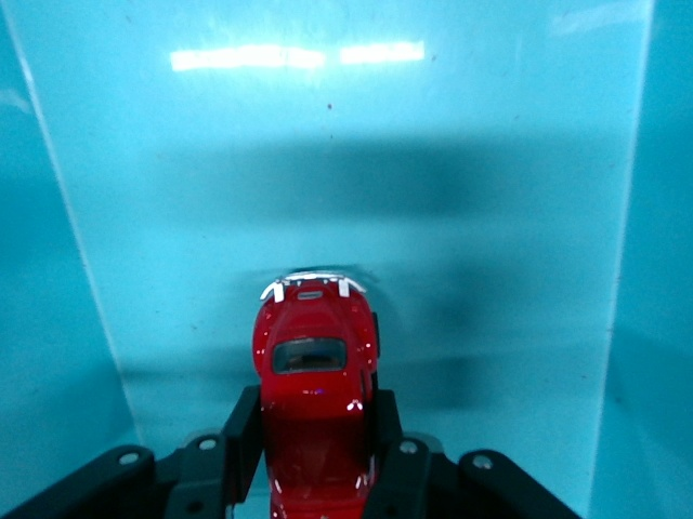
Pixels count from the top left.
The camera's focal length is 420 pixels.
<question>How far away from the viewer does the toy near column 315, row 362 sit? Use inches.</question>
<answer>The toy near column 315, row 362 appears at a camera distance of 5 in.</answer>
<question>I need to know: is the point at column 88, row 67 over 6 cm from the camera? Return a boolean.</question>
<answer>True</answer>
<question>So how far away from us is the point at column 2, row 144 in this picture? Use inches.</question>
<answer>The point at column 2, row 144 has a depth from the camera of 6 in.</answer>
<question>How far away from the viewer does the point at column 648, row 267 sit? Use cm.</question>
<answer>The depth of the point at column 648, row 267 is 15 cm.</answer>
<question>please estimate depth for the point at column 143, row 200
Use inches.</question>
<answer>Along the camera's viewing axis, the point at column 143, row 200 is 6 in out.</answer>
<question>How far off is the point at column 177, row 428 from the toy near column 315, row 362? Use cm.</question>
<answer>distance from the toy near column 315, row 362 to the point at column 177, row 428 is roughly 11 cm</answer>
